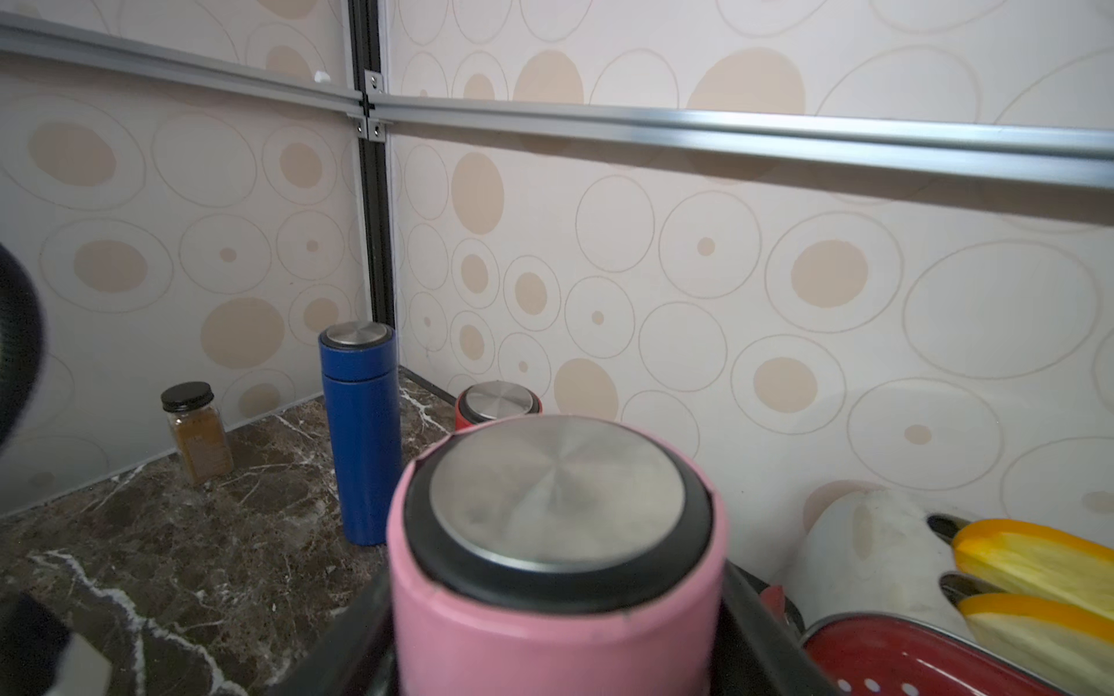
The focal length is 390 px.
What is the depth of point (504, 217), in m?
0.55
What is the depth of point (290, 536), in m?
0.42
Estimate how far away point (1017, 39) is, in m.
0.26
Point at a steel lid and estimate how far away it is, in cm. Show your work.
Location: (496, 399)
Opposite edges: (466, 405), (532, 394)
Span in the image = sqrt((532 - 466)^2 + (405 - 394)^2) = 67 px
Physical span ≈ 5.0 cm
Distance from the camera = focal length * physical span / span in the image = 390 * 5.0 / 67 = 29.1 cm
